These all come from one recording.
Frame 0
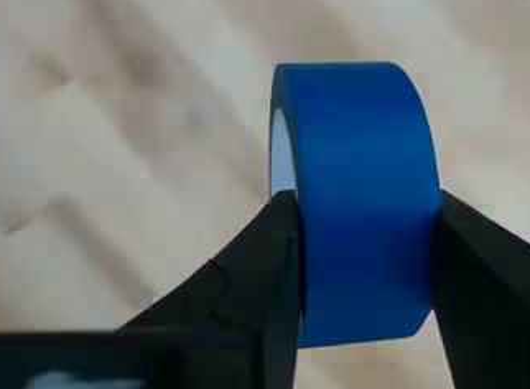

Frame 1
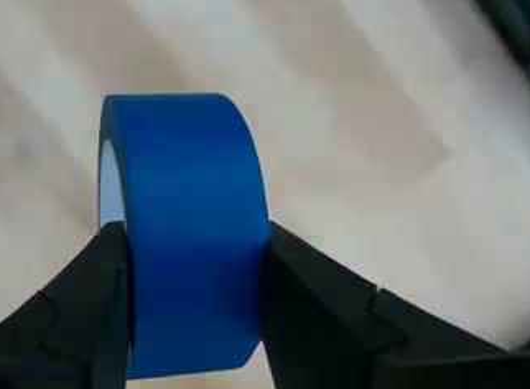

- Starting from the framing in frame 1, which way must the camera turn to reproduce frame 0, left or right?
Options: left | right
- left
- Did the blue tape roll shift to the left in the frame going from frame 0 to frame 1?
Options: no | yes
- yes
